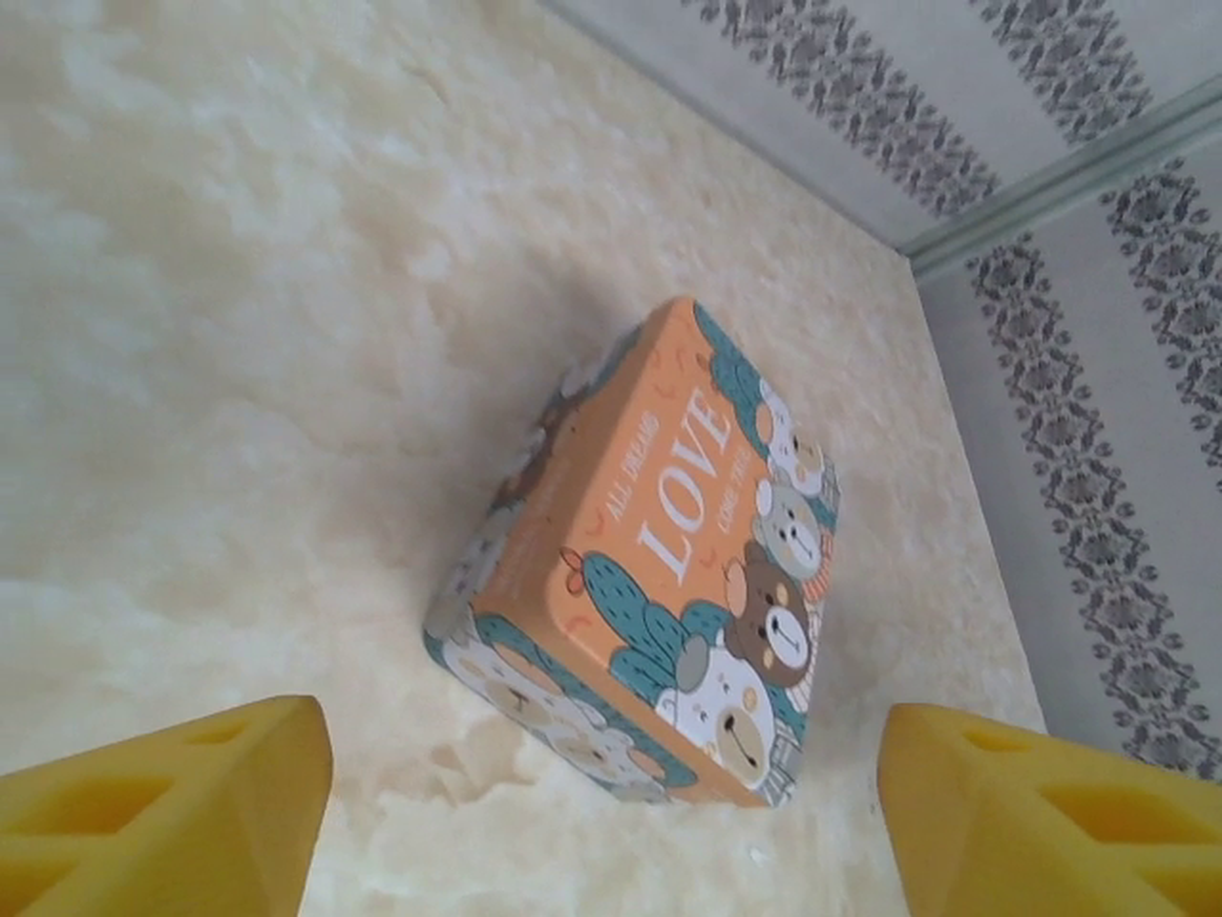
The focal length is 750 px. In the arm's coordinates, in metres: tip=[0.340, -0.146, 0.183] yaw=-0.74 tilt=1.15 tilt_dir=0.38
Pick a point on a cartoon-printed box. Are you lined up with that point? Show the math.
Cartoon-printed box: pixel (631, 606)
Spot straight below the gripper: (168, 811)
Error right in the image ~ 0.100 m
Error up in the image ~ 0.063 m
Image right, in the arm's axes = (cos(yaw), sin(yaw)) = (cos(-0.74), sin(-0.74)) = (0.738, -0.674)
Image up, in the arm's axes = (-sin(yaw), cos(yaw)) = (0.674, 0.738)
Move = error right * image right + error up * image up = 0.100 * (0.738, -0.674) + 0.063 * (0.674, 0.738) = (0.116, -0.021) m
Goal = tip + move = (0.340, -0.146) + (0.116, -0.021) = (0.456, -0.167) m
Length of the move = sqrt(0.116**2 + (-0.021)**2) = 0.118 m
Lined up (within 0.02 m)? 0.118 >= 0.02, so no
